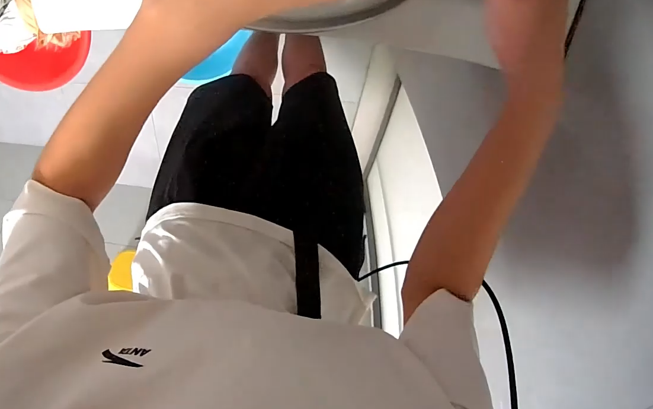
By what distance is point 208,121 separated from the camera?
599 millimetres

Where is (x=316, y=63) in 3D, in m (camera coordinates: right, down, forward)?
(-0.012, -0.307, 0.771)

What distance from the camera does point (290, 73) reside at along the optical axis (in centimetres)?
73.8

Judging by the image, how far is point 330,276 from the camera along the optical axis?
472 mm

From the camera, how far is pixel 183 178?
488 mm

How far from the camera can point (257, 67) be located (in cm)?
73.7

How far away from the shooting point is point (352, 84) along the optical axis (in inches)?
47.90

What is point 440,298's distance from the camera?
1.120 feet

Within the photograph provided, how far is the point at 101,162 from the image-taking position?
0.802 feet

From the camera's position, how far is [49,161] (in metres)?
0.235
